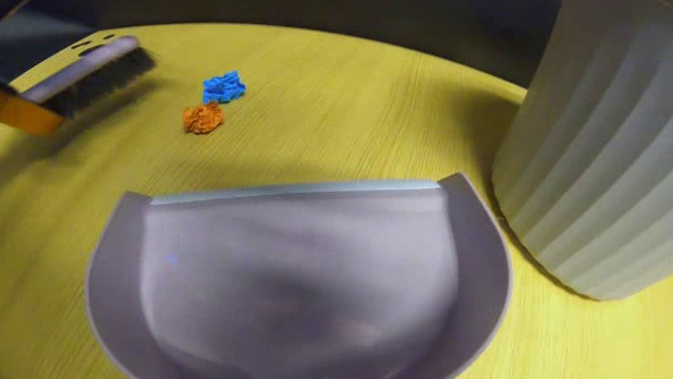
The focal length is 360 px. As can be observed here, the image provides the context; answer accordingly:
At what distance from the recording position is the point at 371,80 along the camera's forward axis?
14.40 inches

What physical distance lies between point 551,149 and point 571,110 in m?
0.03

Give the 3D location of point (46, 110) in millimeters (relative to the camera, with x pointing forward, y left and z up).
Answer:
(200, 221, 91)

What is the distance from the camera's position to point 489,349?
17.1 centimetres

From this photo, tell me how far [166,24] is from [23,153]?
367mm

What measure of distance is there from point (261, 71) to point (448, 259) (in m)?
0.30

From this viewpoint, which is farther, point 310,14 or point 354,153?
point 310,14

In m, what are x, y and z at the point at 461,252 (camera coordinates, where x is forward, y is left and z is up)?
(0.170, -0.065, -0.034)

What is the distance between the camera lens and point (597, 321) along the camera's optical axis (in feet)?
0.62

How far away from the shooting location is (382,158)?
274 mm

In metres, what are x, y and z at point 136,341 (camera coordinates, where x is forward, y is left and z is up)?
(0.123, 0.090, -0.073)

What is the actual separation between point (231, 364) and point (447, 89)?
373 millimetres

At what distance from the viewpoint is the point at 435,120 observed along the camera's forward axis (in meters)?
0.33

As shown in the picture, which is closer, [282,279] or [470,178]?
[282,279]

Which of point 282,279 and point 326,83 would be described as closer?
point 282,279

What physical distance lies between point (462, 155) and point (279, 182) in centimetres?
15.9

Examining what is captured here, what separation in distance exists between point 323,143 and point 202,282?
16.2cm

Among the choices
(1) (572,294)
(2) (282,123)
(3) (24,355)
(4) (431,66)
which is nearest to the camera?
(3) (24,355)

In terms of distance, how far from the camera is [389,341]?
0.490 ft

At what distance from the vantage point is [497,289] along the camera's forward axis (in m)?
0.14

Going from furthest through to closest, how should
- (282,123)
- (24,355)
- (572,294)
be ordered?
(282,123), (572,294), (24,355)

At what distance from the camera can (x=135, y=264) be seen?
160mm

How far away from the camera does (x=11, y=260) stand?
17.3 centimetres
